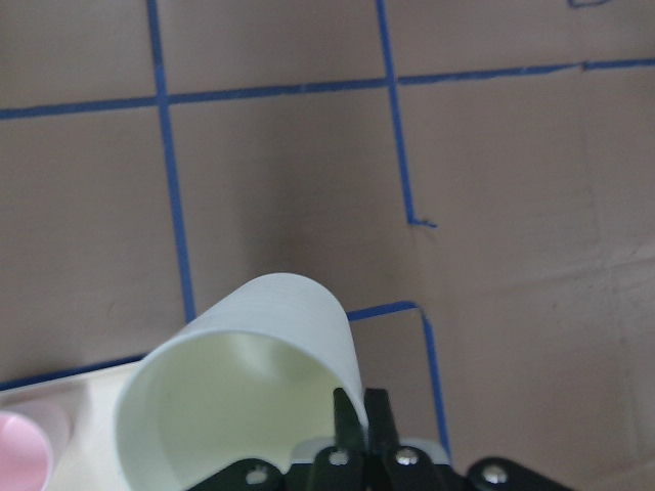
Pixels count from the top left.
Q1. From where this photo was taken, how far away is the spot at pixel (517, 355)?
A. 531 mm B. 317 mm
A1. A

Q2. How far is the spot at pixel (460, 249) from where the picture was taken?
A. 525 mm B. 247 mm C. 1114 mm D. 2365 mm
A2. A

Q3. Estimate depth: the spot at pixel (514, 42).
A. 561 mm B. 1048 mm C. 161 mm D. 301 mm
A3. A

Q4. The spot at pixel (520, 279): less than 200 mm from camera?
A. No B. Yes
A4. A

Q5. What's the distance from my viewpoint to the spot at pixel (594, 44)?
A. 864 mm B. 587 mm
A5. B

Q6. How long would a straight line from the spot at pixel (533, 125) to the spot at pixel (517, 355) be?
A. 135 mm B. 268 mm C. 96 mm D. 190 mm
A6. B

